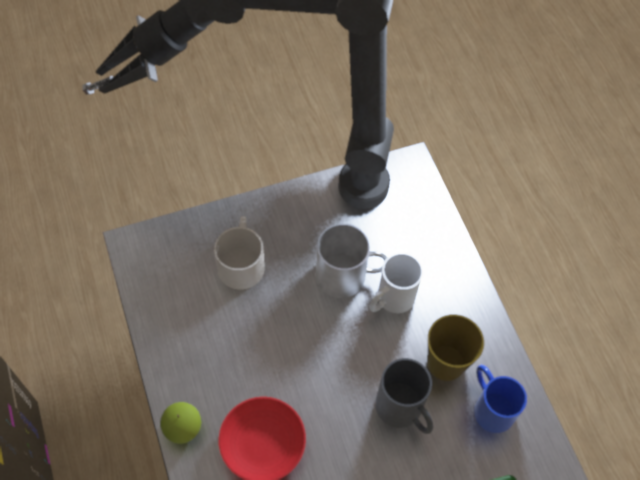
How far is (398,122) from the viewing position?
261.8 centimetres

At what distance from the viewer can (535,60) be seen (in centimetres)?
274.6

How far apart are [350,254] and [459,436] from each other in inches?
14.59

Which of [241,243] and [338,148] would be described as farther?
[338,148]

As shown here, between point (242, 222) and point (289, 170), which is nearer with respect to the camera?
point (242, 222)

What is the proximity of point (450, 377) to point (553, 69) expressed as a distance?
5.148 ft

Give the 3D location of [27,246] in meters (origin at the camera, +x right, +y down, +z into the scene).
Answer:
(-0.794, 0.018, 2.386)

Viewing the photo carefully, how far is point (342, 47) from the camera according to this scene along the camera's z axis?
9.020ft

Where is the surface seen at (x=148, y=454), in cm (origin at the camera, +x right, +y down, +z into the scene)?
(-41.5, 51.9, 212.6)

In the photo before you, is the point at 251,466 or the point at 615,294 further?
the point at 615,294

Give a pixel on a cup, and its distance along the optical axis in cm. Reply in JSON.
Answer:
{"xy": [453, 346], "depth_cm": 150.0}

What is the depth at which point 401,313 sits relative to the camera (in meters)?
1.54

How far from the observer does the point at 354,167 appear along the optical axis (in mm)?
1532

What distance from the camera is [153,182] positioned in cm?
249.4

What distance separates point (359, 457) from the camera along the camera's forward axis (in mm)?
1414

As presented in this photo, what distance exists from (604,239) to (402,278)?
1.10 m

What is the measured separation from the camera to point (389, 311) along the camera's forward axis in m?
1.54

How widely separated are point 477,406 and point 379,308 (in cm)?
23.1
